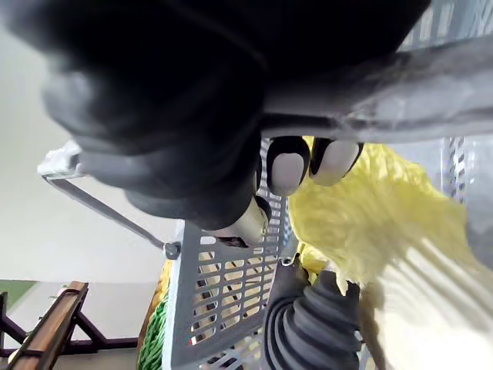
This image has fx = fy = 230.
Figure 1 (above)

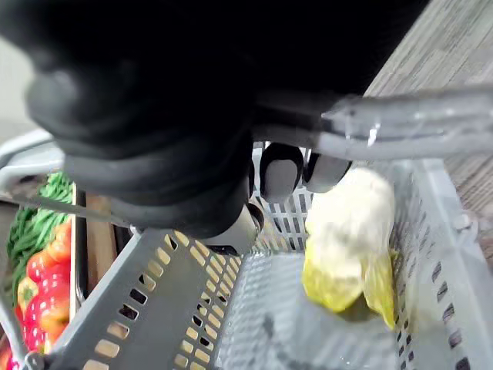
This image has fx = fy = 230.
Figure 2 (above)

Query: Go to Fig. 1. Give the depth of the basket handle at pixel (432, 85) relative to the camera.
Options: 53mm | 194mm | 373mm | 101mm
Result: 53mm
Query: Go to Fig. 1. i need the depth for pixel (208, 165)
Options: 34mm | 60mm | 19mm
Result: 60mm
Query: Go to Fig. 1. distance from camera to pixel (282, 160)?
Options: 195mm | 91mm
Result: 91mm
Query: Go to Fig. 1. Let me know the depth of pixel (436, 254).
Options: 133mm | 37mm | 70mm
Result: 133mm
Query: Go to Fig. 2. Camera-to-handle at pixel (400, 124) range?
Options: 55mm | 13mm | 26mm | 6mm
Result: 55mm
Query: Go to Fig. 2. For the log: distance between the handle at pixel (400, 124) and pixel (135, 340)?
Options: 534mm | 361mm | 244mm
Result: 244mm
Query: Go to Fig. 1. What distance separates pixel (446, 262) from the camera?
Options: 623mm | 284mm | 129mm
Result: 129mm
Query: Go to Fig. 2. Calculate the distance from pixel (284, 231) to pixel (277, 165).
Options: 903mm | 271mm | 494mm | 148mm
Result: 271mm
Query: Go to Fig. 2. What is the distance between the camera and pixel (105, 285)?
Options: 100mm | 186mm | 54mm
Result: 186mm
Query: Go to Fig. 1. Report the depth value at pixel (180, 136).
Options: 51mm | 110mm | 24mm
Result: 51mm
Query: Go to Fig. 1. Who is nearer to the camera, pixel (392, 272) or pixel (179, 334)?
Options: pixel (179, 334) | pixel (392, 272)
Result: pixel (392, 272)
